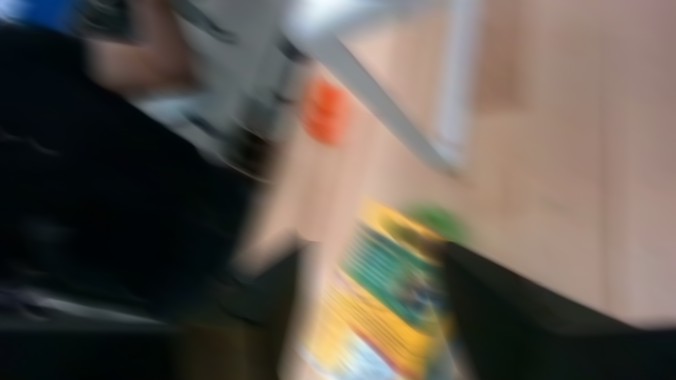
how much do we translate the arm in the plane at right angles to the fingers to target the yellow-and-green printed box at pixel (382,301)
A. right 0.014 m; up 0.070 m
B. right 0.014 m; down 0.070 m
B.
